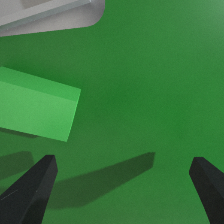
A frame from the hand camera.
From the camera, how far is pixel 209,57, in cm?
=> Close to 10.1 centimeters.
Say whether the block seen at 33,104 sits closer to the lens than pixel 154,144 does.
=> yes
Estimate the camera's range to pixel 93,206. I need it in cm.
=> The camera is 17.5 centimeters from pixel 93,206.
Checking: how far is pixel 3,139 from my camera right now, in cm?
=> Pixel 3,139 sits about 12.6 centimeters away.
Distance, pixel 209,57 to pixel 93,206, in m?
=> Looks like 0.173 meters.
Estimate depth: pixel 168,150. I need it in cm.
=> Pixel 168,150 sits about 13.9 centimeters away.
